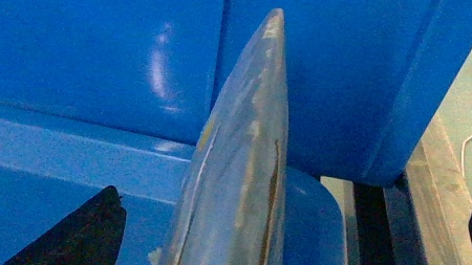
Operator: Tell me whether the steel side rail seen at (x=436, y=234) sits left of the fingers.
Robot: No
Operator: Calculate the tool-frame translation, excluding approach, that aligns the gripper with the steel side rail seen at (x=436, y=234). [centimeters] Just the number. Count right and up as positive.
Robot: 8.9, -11.1
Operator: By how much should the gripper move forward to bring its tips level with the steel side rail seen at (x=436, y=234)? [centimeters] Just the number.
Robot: 9.5
